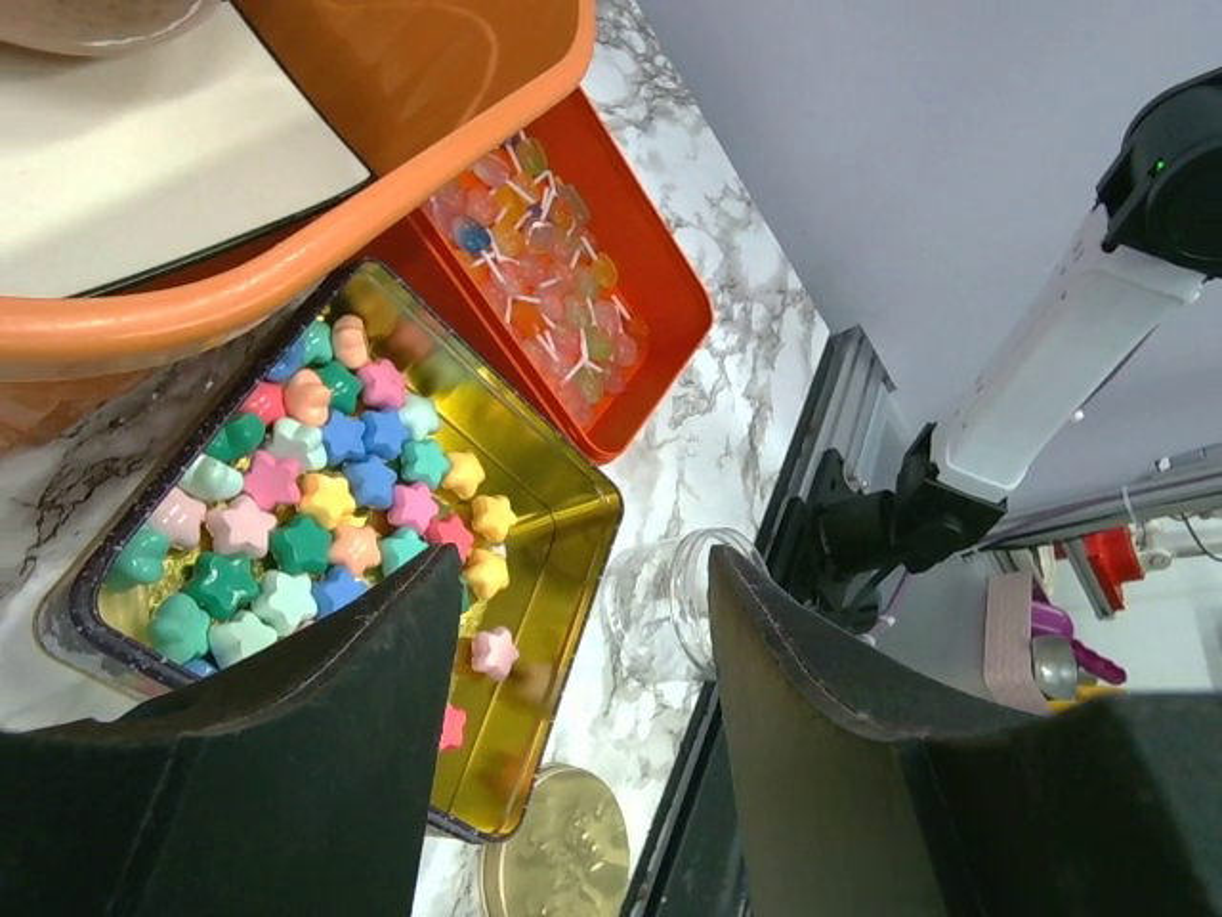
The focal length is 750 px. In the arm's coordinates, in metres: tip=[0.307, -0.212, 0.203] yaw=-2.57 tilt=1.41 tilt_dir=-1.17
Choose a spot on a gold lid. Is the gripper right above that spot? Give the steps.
Gold lid: pixel (562, 864)
Where the gripper would land: (226, 683)
Offset right in the image ≈ 0.160 m
Offset up in the image ≈ -0.060 m
Image right, in the arm's axes = (cos(yaw), sin(yaw)) = (cos(-2.57), sin(-2.57)) = (-0.841, -0.541)
Image up, in the arm's axes = (-sin(yaw), cos(yaw)) = (0.541, -0.841)
Move = offset right × image right + offset up × image up = 0.160 × (-0.841, -0.541) + (-0.060) × (0.541, -0.841) = (-0.167, -0.036) m
New position = tip + move = (0.307, -0.212) + (-0.167, -0.036) = (0.140, -0.248) m
Length of the move = √((-0.167)² + (-0.036)²) = 0.171 m
Lined up (within 0.02 m)? 0.171 ≥ 0.02, so no
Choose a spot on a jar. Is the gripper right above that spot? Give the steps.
Jar: pixel (655, 583)
Where the gripper would land: (226, 683)
Offset right in the image ≈ 0.221 m
Offset up in the image ≈ 0.085 m
Image right, in the arm's axes = (cos(yaw), sin(yaw)) = (cos(-2.57), sin(-2.57)) = (-0.841, -0.541)
Image up, in the arm's axes = (-sin(yaw), cos(yaw)) = (0.541, -0.841)
Move = offset right × image right + offset up × image up = 0.221 × (-0.841, -0.541) + 0.085 × (0.541, -0.841) = (-0.140, -0.191) m
New position = tip + move = (0.307, -0.212) + (-0.140, -0.191) = (0.167, -0.403) m
Length of the move = √((-0.140)² + (-0.191)²) = 0.237 m
Lined up (within 0.02 m)? 0.237 ≥ 0.02, so no
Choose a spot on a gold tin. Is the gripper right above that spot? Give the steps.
Gold tin: pixel (566, 505)
Where the gripper would land: (226, 683)
Offset right in the image ≈ 0.138 m
Offset up in the image ≈ 0.106 m
Image right, in the arm's axes = (cos(yaw), sin(yaw)) = (cos(-2.57), sin(-2.57)) = (-0.841, -0.541)
Image up, in the arm's axes = (-sin(yaw), cos(yaw)) = (0.541, -0.841)
Move = offset right × image right + offset up × image up = 0.138 × (-0.841, -0.541) + 0.106 × (0.541, -0.841) = (-0.059, -0.164) m
New position = tip + move = (0.307, -0.212) + (-0.059, -0.164) = (0.248, -0.376) m
Length of the move = √((-0.059)² + (-0.164)²) = 0.174 m
Lined up (within 0.02 m)? 0.174 ≥ 0.02, so no
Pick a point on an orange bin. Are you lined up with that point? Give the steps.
Orange bin: pixel (659, 287)
Where the gripper would land: (226, 683)
Offset right in the image ≈ 0.203 m
Offset up in the image ≈ 0.279 m
Image right, in the arm's axes = (cos(yaw), sin(yaw)) = (cos(-2.57), sin(-2.57)) = (-0.841, -0.541)
Image up, in the arm's axes = (-sin(yaw), cos(yaw)) = (0.541, -0.841)
Move = offset right × image right + offset up × image up = 0.203 × (-0.841, -0.541) + 0.279 × (0.541, -0.841) = (-0.020, -0.344) m
New position = tip + move = (0.307, -0.212) + (-0.020, -0.344) = (0.287, -0.556) m
Length of the move = √((-0.020)² + (-0.344)²) = 0.345 m
Lined up (within 0.02 m)? 0.345 ≥ 0.02, so no
